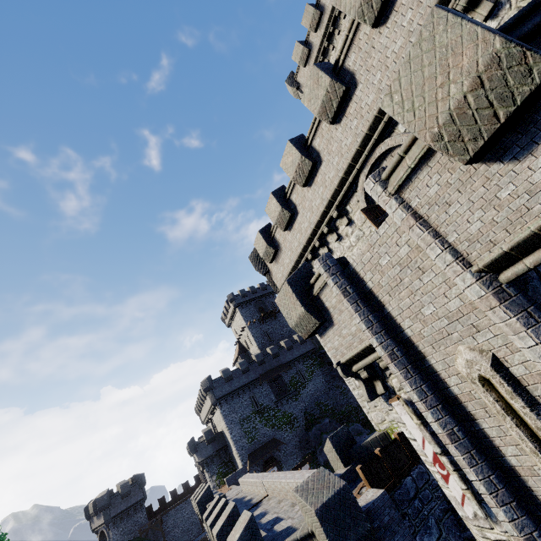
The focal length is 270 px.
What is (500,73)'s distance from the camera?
3.44 metres

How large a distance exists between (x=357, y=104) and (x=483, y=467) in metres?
10.9

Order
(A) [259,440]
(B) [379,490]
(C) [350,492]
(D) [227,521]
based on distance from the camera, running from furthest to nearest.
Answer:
(A) [259,440], (D) [227,521], (B) [379,490], (C) [350,492]

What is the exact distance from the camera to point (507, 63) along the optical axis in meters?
3.36

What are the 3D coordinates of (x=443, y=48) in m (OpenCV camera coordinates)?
(2.42, -3.11, 3.79)

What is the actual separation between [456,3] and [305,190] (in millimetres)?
7566

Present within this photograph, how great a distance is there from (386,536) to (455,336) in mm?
7277

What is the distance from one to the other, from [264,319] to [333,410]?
70.6ft

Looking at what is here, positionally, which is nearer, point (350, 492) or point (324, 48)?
point (350, 492)

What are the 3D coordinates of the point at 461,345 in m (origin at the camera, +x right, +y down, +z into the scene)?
(4.04, 1.58, 5.71)

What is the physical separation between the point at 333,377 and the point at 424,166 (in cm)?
4806

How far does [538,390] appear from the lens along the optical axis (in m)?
4.79

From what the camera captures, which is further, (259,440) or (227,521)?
(259,440)

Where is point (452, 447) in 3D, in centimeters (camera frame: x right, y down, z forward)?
(398, 387, 591)

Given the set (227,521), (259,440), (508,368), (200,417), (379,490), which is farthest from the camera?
(200,417)

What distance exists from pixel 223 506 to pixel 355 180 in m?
17.6

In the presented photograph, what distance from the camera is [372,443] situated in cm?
1338

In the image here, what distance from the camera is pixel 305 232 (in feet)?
45.8

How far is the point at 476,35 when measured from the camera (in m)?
3.47

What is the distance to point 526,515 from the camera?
17.2 feet

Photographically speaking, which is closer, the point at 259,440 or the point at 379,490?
the point at 379,490

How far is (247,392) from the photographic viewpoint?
140 ft

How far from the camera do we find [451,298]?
18.5 ft
